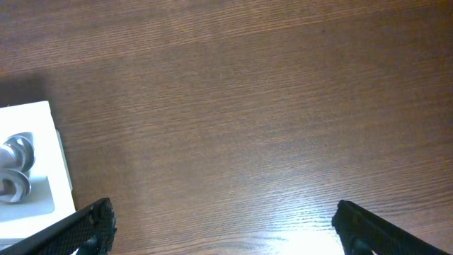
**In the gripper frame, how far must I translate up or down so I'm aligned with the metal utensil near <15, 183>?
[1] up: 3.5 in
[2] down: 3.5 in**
[2] down: 3.5 in

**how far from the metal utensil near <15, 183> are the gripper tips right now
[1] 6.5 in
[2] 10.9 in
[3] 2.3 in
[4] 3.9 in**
[2] 10.9 in

